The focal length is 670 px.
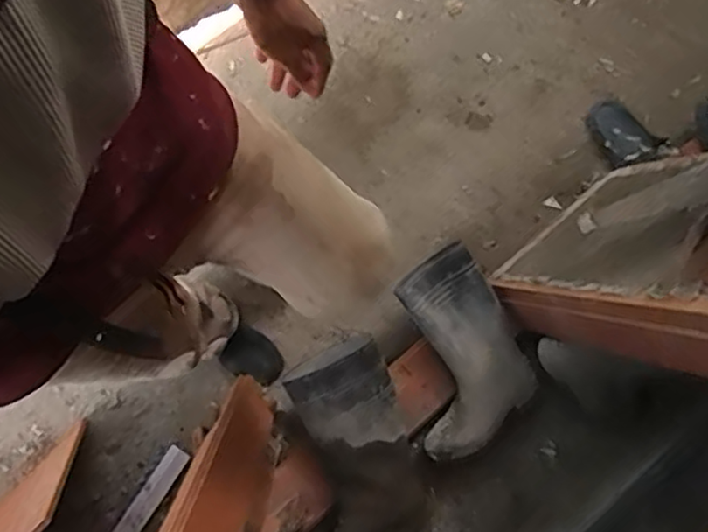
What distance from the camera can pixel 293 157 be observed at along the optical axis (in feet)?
2.185

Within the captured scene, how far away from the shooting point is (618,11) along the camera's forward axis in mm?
1695

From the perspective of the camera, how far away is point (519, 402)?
1.355m

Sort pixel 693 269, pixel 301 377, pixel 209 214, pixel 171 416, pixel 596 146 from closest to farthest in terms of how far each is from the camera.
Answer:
pixel 209 214
pixel 693 269
pixel 301 377
pixel 171 416
pixel 596 146

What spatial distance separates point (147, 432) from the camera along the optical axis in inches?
55.56

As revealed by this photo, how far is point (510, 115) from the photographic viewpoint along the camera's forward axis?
1.605 m

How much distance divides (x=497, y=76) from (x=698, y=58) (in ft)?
1.667

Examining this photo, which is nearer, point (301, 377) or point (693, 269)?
point (693, 269)

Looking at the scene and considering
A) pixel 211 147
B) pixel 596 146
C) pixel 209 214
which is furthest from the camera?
pixel 596 146

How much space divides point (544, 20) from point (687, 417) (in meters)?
1.003

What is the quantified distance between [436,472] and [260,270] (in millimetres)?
839

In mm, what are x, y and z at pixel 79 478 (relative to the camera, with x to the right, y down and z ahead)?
(-574, 444, 1405)

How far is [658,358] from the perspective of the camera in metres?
1.014

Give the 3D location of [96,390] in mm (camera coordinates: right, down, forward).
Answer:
(-547, 265, 1426)

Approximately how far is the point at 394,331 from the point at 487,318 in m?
0.201

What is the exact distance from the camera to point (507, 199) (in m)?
1.544

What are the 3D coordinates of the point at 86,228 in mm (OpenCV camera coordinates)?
(-189, -26, 473)

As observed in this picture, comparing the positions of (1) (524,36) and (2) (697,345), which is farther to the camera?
(1) (524,36)

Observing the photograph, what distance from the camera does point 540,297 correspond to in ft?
3.989

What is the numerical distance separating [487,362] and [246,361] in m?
0.501

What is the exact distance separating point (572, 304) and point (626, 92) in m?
0.753

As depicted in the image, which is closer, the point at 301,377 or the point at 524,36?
the point at 301,377

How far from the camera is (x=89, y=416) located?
4.645 ft
